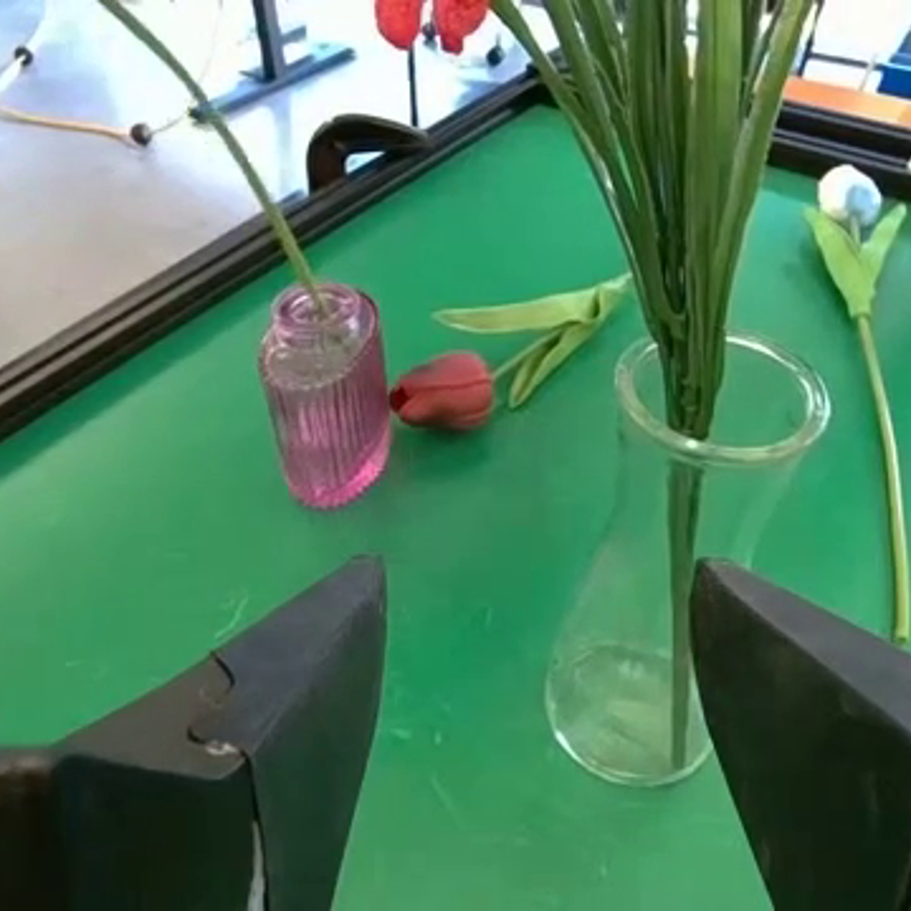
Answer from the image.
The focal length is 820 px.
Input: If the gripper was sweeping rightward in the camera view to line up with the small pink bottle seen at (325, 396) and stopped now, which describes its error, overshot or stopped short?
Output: overshot
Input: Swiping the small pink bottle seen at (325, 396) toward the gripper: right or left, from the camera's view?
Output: right
